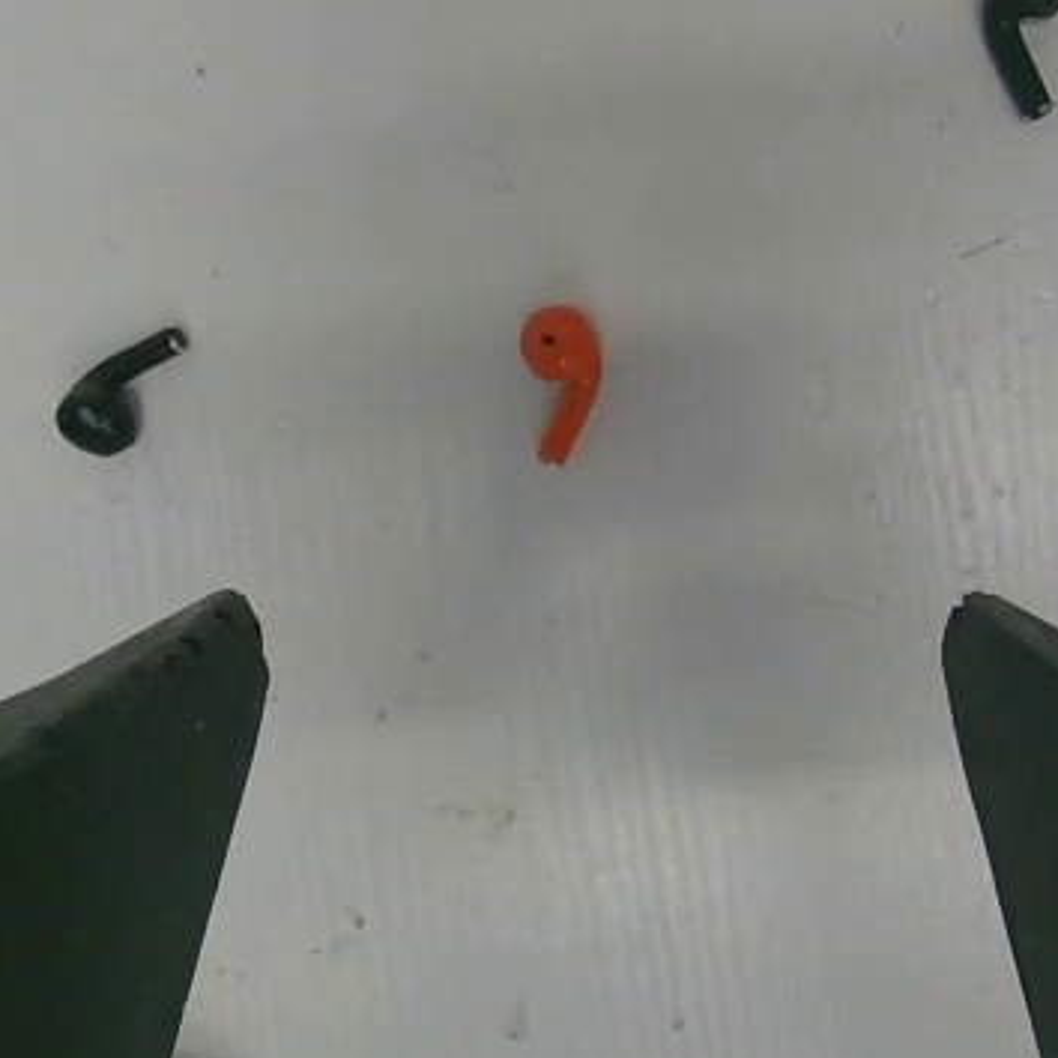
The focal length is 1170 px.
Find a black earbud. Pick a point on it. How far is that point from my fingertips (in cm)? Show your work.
Where the fingertips would meet: at (605, 621), depth ~ 14.9 cm
Black earbud: at (115, 398), depth ~ 24.6 cm
Forward = object depth - fingertip depth = 24.6 - 14.9 = 9.7 cm
Right of the fingertips ~ -10.5 cm
Down from the fingertips ~ -3.6 cm
Straight-line distance = sqrt(forward**2 + right**2 + down**2) = sqrt(9.7**2 + (-10.5)**2 + (-3.6)**2) = 14.7 cm
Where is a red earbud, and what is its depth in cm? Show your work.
Location: (560, 378)
Opposite edges: (561, 306), (561, 464)
Apparent size = 464 - 306 = 158 px
True size ~ 3.2 cm
Depth = focal length * true size / apparent size = 1170 * 3.2 / 158 = 23.7 cm
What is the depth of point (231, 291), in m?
0.248
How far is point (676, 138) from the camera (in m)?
0.237
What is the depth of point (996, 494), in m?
0.239
